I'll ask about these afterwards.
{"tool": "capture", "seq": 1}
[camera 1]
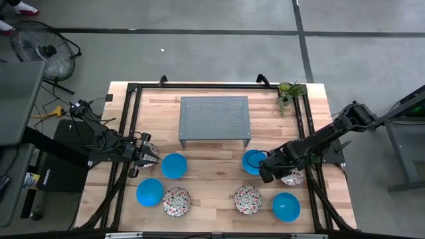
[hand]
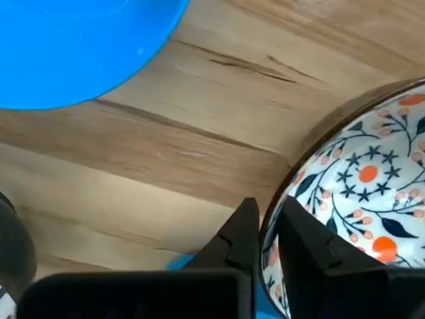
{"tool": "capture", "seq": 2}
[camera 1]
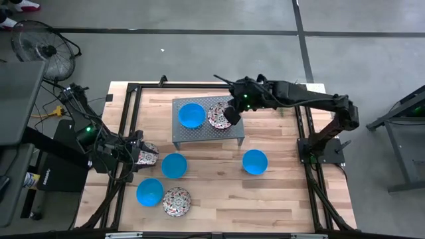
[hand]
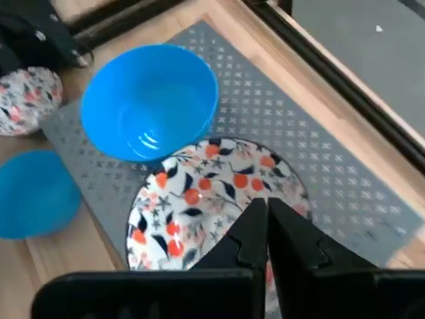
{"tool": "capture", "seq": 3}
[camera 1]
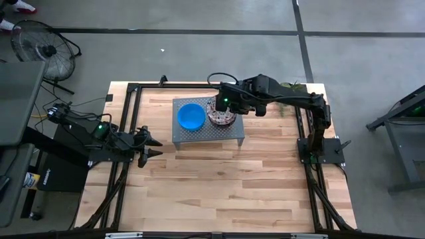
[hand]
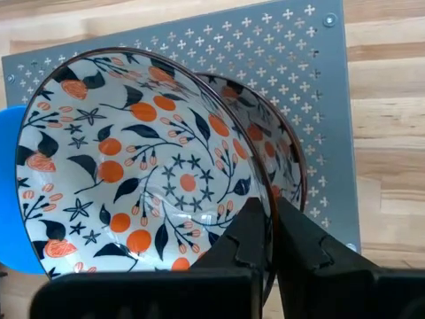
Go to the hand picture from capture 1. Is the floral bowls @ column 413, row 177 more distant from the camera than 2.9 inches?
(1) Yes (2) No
1
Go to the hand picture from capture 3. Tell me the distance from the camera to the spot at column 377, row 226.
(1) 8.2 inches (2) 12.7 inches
2
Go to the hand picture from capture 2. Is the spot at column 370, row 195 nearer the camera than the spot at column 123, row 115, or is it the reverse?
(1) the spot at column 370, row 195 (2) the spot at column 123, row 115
1
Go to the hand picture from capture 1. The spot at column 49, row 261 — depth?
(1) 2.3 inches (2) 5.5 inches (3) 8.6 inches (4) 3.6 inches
3
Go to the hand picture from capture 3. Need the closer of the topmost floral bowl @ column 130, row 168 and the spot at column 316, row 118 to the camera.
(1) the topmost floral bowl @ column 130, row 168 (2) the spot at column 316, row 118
1
